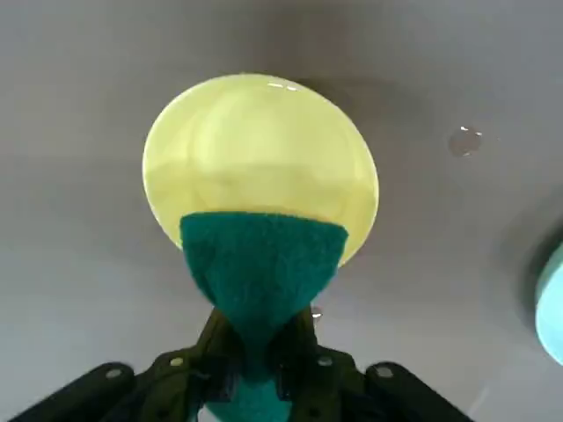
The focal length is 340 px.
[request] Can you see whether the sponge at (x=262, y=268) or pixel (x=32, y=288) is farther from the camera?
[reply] pixel (x=32, y=288)
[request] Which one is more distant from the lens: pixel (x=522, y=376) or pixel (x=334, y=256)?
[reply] pixel (x=522, y=376)
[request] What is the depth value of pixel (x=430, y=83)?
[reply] approx. 0.175m
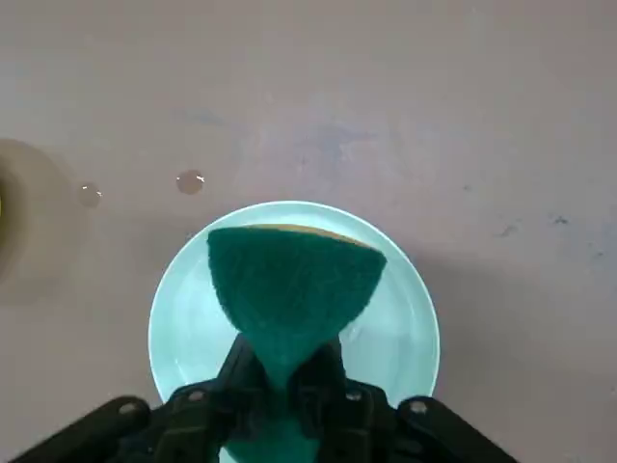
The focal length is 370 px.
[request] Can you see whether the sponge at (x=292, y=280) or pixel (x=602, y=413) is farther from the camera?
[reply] pixel (x=602, y=413)
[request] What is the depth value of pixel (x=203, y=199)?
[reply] approx. 0.250m
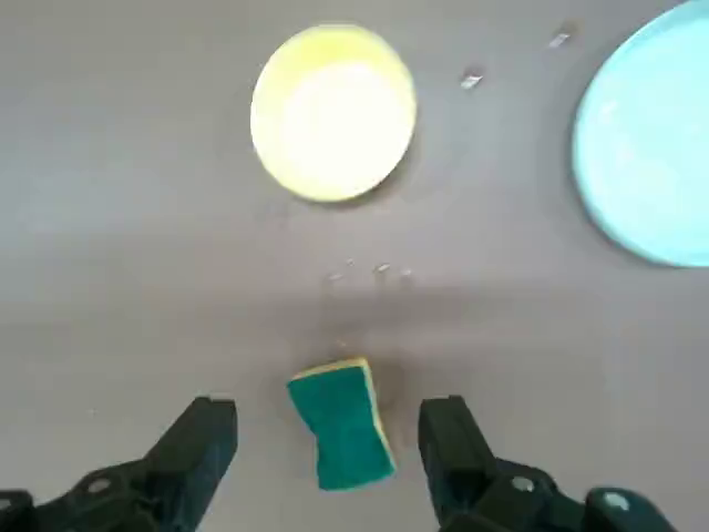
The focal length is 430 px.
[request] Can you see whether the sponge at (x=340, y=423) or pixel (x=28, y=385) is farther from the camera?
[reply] pixel (x=28, y=385)
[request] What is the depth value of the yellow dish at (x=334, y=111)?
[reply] approx. 0.346m
